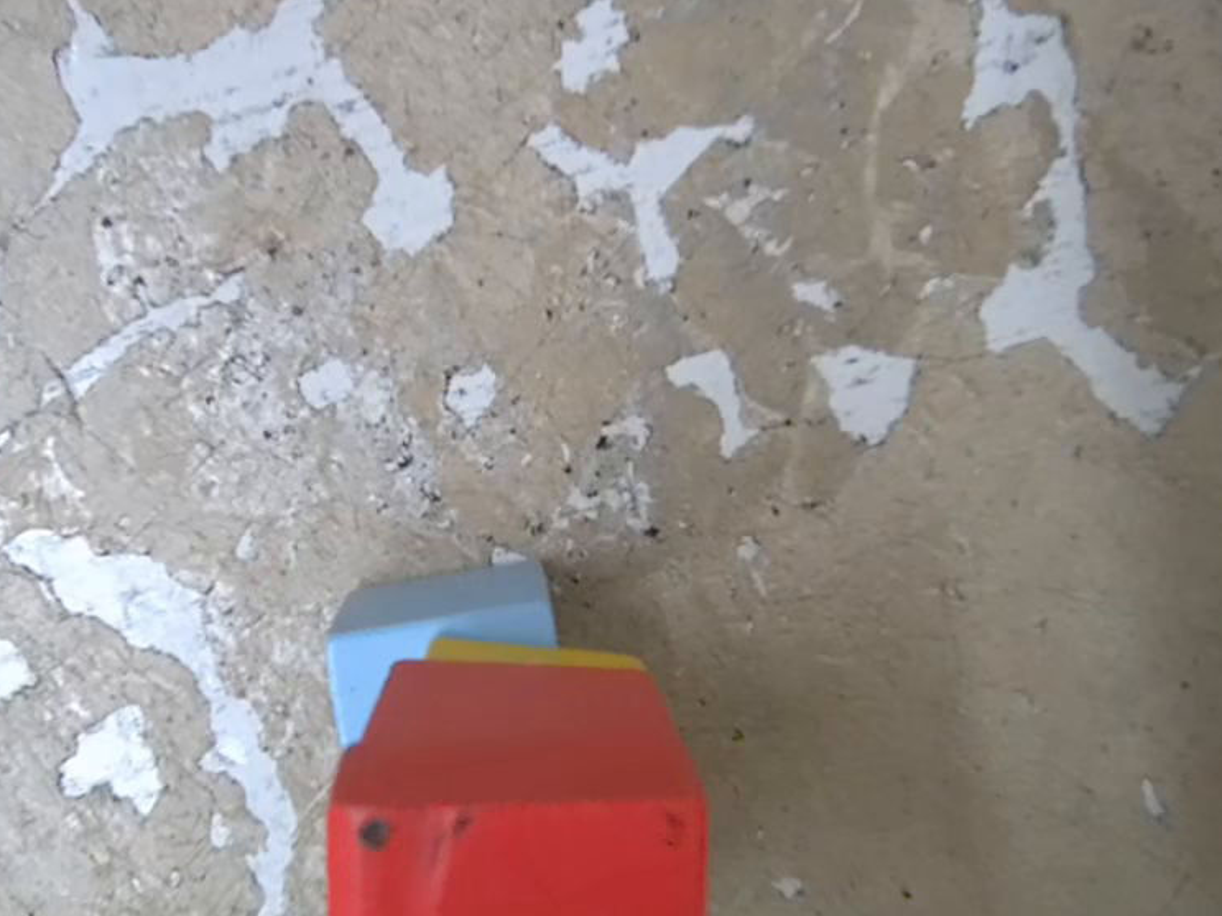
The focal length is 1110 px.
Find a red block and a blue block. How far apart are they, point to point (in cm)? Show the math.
Red block: pixel (518, 903), depth ≈ 8.5 cm
Blue block: pixel (431, 620), depth ≈ 14.3 cm
Gap across the image ≈ 1.8 cm
Depth gap = 14.3 − 8.5 = 5.8 cm
Distance = √(gap across the image² + depth gap²) = √(1.8² + 5.8²) = 6.1 cm
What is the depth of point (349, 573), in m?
0.172
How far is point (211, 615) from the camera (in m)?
0.172
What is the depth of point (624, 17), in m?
0.162
